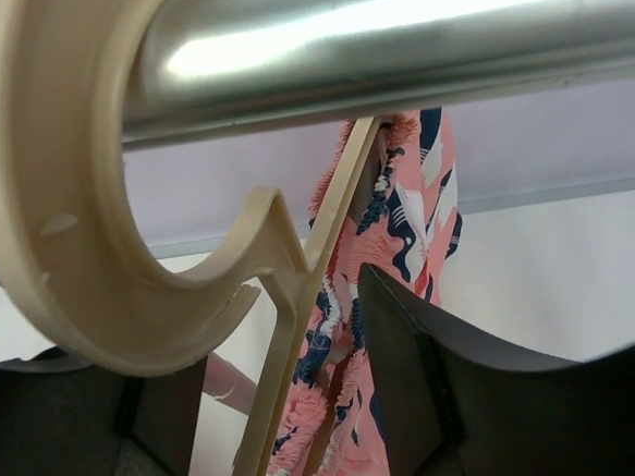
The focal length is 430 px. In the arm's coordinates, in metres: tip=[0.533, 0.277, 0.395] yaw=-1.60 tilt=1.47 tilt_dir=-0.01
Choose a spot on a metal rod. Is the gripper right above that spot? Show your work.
Metal rod: at (381, 34)
Going straight down, the gripper lands at: (312, 323)
Gap right in the image ≈ 0.036 m
Gap up in the image ≈ -0.021 m (as if seen from straight overhead; perspective puts the point's pixel above the landing spot)
Image right, in the arm's axes = (cos(yaw), sin(yaw)) = (cos(-1.60), sin(-1.60)) = (-0.029, -1.000)
Image up, in the arm's axes = (-sin(yaw), cos(yaw)) = (1.000, -0.029)
Move = gap right * image right + gap up * image up = 0.036 * (-0.029, -1.000) + (-0.021) * (1.000, -0.029) = (-0.022, -0.035) m
New position = tip + move = (0.533, 0.277) + (-0.022, -0.035) = (0.511, 0.242) m
Length of the move = sqrt((-0.022)^2 + (-0.035)^2) = 0.041 m
Lined up (within 0.02 m)? 0.041 >= 0.02, so no
